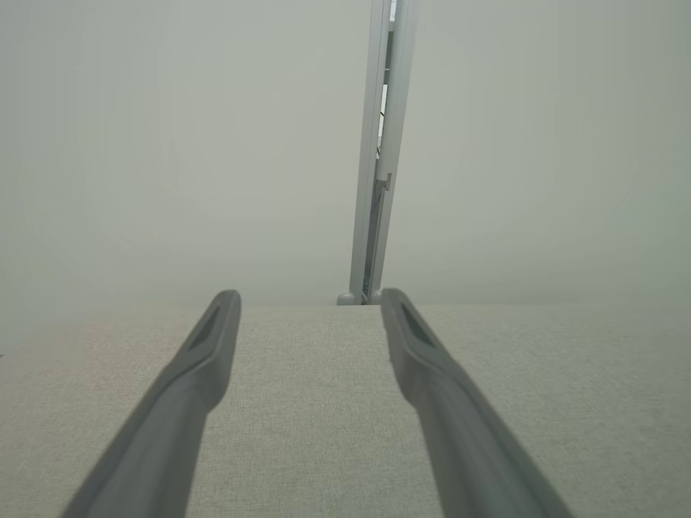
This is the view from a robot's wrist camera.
<question>farther from camera: the surface at 103,425 than the surface at 68,240?</question>
<answer>no</answer>
<question>farther from camera: the surface at 296,442 than the surface at 185,247?</question>
<answer>no</answer>
<question>farther from camera: the surface at 218,478 than the surface at 337,409?</question>
<answer>no</answer>
<question>Camera distance of the surface at 617,352?</question>
<answer>about 42.6 centimetres</answer>
<question>how far apart the surface at 68,240 and the surface at 103,425</question>
<answer>about 58.1 centimetres</answer>
